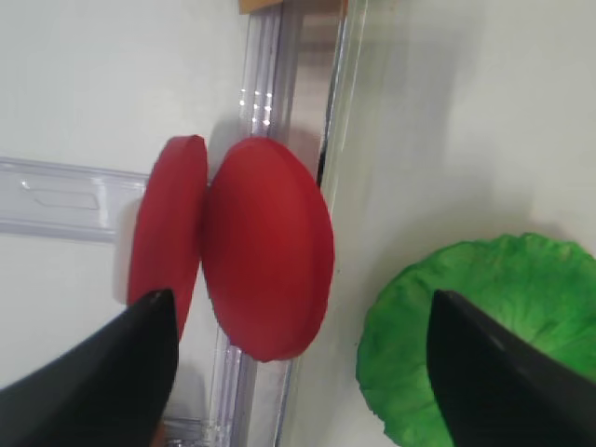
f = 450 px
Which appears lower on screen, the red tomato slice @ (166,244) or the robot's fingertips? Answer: The robot's fingertips.
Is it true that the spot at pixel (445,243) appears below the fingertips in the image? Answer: No.
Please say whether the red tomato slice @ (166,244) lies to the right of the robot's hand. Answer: No.
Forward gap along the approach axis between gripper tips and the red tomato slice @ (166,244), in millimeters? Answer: 16 millimeters.
